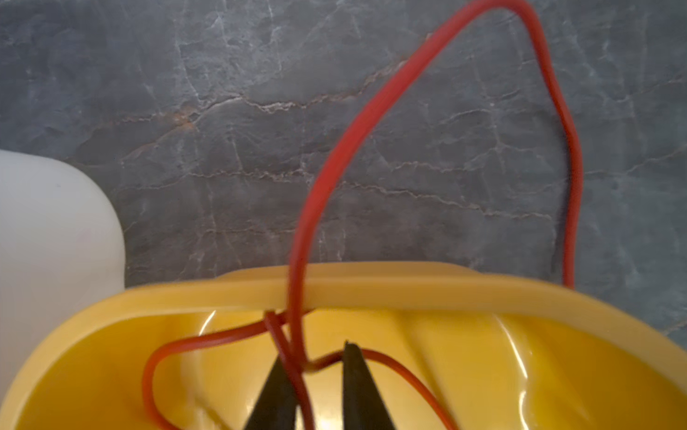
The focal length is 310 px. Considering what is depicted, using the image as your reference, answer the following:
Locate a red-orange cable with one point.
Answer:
[350, 147]

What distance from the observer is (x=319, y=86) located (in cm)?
12.3

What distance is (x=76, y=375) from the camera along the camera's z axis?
79 millimetres

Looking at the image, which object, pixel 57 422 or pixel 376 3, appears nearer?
pixel 57 422

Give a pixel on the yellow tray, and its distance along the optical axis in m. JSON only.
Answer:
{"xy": [446, 287], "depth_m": 0.062}

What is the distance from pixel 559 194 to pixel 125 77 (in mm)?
184

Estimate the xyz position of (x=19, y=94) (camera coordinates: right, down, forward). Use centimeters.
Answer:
(-15.5, -5.3, 13.2)

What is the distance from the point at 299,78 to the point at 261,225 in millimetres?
59

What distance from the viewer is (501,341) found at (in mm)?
121

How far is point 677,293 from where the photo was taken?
0.401 ft

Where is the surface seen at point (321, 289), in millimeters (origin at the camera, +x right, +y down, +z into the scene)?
(-5, 14, 64)

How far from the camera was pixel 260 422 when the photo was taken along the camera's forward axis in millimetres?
67

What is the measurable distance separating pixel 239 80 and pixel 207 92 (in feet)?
0.05

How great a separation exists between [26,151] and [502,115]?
0.689ft

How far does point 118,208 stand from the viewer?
133 mm

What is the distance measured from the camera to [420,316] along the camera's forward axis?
12.2 centimetres

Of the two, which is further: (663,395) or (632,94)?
(632,94)

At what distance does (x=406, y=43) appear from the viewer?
120 mm
